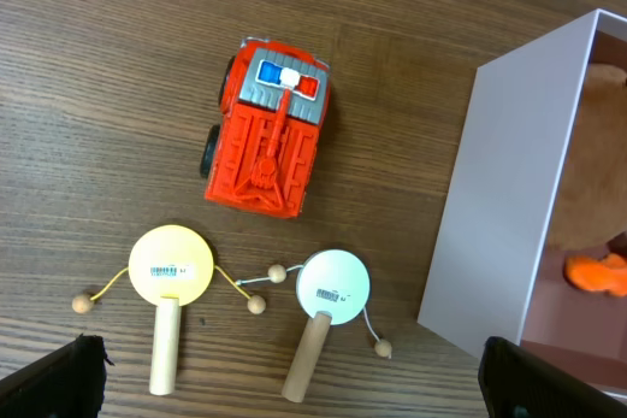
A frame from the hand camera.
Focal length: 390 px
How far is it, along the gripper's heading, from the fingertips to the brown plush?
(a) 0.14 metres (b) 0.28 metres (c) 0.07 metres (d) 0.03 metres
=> (a)
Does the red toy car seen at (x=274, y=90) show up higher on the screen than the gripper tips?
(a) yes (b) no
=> (a)
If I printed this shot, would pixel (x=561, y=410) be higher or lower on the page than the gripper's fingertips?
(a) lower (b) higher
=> (a)
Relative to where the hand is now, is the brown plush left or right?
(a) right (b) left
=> (a)
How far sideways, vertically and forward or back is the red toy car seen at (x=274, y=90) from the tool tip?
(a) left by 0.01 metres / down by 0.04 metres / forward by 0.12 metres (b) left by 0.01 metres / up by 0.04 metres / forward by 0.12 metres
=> (b)
